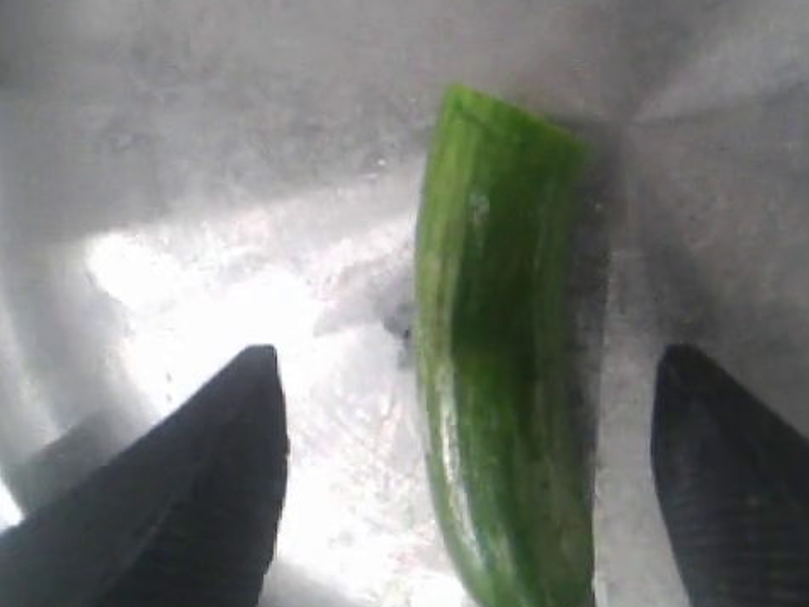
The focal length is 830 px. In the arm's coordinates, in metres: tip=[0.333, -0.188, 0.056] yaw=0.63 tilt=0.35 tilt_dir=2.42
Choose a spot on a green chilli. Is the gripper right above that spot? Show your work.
Green chilli: at (503, 357)
Where the gripper would land: (473, 399)
Gap right in the image ≈ 0.004 m
Gap up in the image ≈ 0.006 m
Image right, in the arm's axes = (cos(yaw), sin(yaw)) = (cos(0.63), sin(0.63)) = (0.808, 0.589)
Image up, in the arm's axes = (-sin(yaw), cos(yaw)) = (-0.589, 0.808)
Move = gap right × image right + gap up × image up = 0.004 × (0.808, 0.589) + 0.006 × (-0.589, 0.808) = (0.000, 0.007) m
Goal = tip + move = (0.333, -0.188) + (0.000, 0.007) = (0.333, -0.181) m
Distance to move = √(0.000² + 0.007²) = 0.007 m
Lined up (within 0.02 m)? 0.007 < 0.02, so yes
